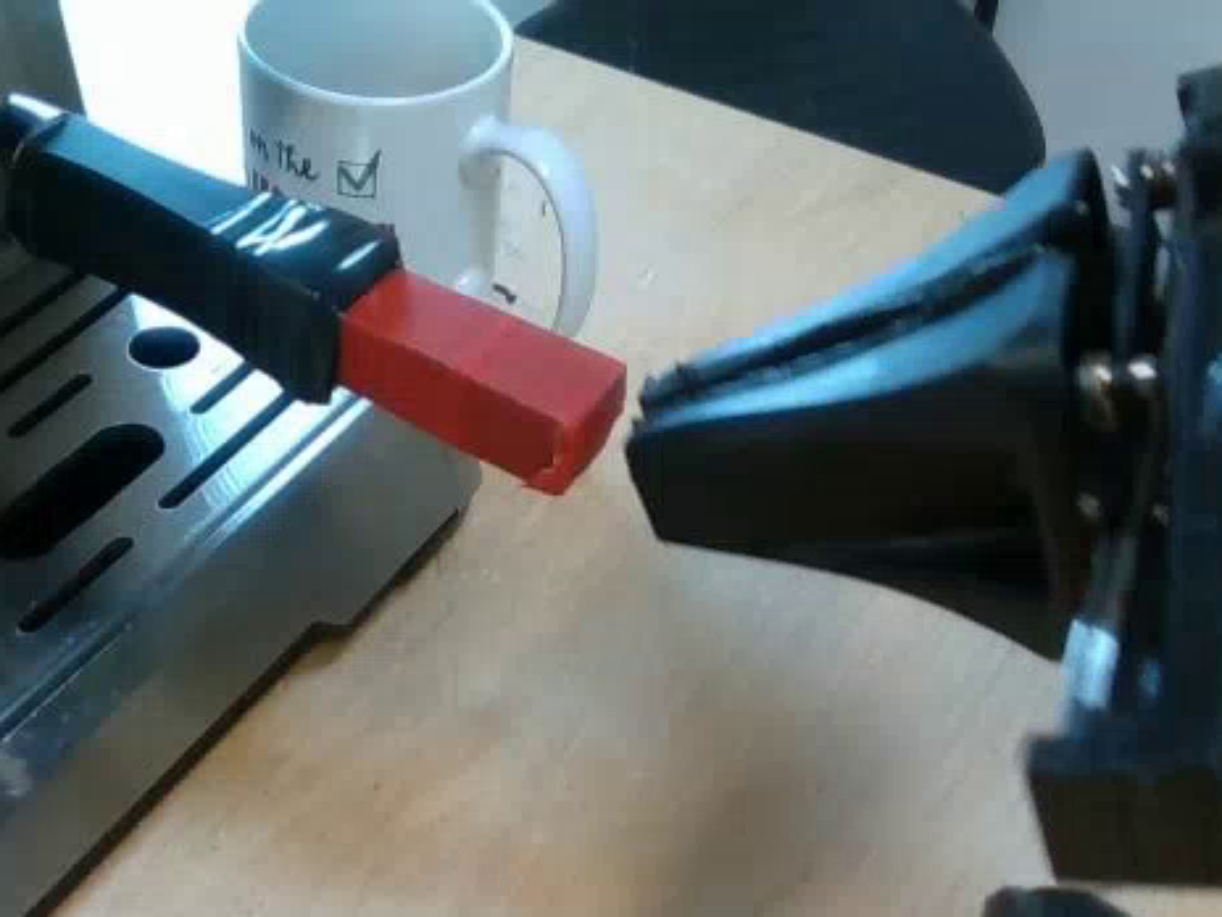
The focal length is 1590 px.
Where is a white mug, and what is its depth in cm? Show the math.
Position in the image: (401, 130)
Opposite edges: (246, 167), (578, 167)
Size in the image = 578 - 246 = 332 px
Actual size ≈ 10.2 cm
Depth = focal length * actual size / size in the image = 1590 * 10.2 / 332 = 48.8 cm
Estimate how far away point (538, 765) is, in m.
0.410
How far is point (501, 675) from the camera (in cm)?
43.0
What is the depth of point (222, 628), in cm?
37.3
